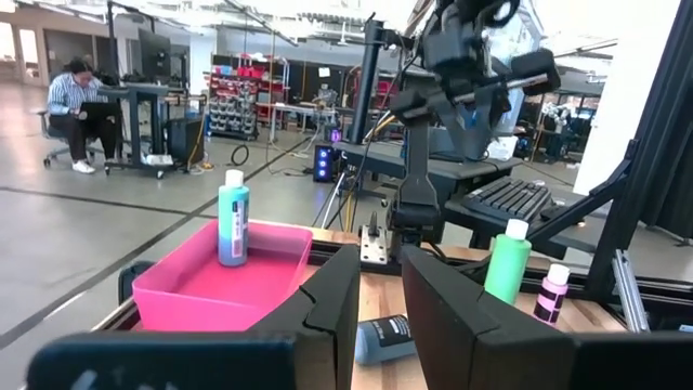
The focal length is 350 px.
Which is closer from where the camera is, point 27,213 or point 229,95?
point 27,213

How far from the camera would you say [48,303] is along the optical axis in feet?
5.536

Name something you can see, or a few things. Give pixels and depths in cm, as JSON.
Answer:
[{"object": "desk", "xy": [147, 89], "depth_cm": 361.1}]

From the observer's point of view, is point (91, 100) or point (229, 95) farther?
point (229, 95)

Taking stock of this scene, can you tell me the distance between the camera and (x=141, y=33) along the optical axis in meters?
3.228

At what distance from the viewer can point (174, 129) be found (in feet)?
13.090

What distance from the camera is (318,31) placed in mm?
4828

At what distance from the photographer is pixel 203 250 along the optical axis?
1.956 ft

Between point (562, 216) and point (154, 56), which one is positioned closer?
point (562, 216)

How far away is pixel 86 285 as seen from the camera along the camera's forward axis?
1.844 metres

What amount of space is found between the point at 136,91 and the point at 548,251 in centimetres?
402.3

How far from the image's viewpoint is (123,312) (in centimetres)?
44.0

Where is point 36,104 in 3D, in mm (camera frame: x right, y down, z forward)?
(-4219, -1261, 4674)

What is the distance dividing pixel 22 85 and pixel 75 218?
3.669 meters

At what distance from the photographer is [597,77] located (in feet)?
14.947

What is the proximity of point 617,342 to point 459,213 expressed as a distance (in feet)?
2.917

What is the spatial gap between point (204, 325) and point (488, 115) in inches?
16.09

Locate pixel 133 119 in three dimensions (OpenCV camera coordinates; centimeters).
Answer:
(-225.2, -81.9, 363.0)
